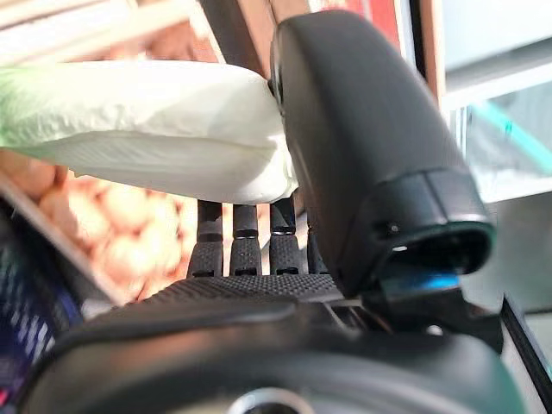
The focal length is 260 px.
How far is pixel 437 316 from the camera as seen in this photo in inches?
2.20

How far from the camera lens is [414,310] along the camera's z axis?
2.19 inches

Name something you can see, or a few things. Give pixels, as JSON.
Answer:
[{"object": "cabbage", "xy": [147, 122]}]

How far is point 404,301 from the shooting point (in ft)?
0.183
